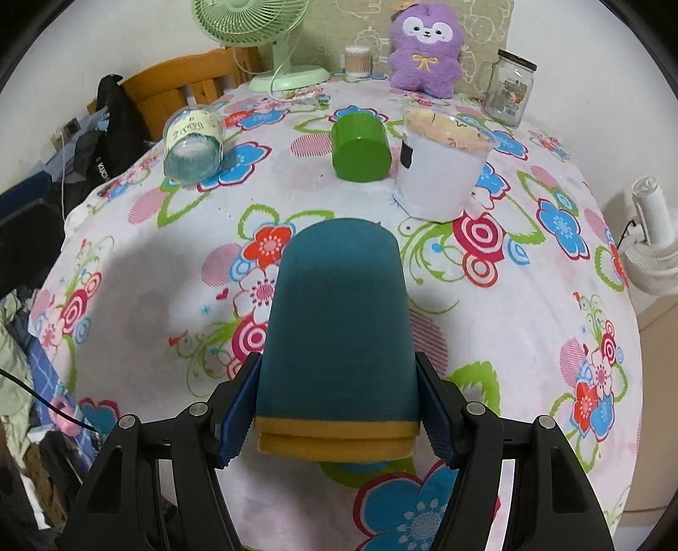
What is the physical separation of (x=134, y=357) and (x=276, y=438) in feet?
0.46

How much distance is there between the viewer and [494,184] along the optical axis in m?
0.22

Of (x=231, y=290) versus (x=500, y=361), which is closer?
(x=500, y=361)

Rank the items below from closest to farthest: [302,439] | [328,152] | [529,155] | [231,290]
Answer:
[302,439], [231,290], [328,152], [529,155]

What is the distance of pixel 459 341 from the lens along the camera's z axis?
0.14 m

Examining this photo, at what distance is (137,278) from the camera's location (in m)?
0.17

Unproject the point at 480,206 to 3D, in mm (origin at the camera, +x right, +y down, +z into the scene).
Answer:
(129, -75, 202)

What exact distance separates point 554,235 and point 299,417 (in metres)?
0.27

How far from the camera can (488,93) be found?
0.30 meters

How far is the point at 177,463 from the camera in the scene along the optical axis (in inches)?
1.89

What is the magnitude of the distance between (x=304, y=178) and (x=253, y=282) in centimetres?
11.4

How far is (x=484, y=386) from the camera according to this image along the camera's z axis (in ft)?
0.42

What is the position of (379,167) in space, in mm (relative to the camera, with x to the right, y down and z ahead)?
(36, -104, 203)

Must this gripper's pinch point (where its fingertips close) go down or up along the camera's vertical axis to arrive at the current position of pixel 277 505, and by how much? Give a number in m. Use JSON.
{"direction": "down", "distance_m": 0.077}

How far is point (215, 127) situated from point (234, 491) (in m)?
0.30

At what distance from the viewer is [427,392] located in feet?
0.28

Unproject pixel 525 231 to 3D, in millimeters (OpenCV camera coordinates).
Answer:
(172, -53, 188)

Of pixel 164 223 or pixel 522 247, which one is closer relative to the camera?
pixel 522 247

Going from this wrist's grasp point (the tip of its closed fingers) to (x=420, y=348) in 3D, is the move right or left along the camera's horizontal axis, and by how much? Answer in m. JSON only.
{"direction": "right", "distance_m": 0.047}

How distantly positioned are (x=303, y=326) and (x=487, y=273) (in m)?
0.14

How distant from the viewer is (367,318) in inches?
3.62

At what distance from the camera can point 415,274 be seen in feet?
0.55

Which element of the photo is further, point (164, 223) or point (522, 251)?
point (164, 223)

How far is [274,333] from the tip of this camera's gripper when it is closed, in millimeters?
44

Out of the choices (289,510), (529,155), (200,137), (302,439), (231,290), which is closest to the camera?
(302,439)

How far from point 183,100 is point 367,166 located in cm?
79.4

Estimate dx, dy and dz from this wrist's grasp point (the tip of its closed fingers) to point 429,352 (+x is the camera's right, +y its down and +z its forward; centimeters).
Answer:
(5.2, 0.0, 1.3)
